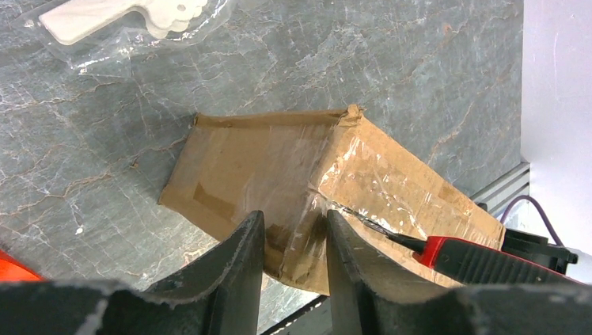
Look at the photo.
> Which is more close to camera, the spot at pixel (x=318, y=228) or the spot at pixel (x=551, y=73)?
Going with the spot at pixel (x=318, y=228).
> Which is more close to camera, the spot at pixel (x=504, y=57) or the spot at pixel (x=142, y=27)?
Going with the spot at pixel (x=142, y=27).
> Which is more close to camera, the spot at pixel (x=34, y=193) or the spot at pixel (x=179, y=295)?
Going with the spot at pixel (x=179, y=295).
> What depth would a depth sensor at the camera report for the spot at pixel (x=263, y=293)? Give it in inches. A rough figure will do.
Approximately 13 in.
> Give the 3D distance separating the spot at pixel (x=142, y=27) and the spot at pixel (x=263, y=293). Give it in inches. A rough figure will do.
approx 10 in
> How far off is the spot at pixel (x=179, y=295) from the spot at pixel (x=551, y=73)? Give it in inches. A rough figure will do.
It comes to 30 in.
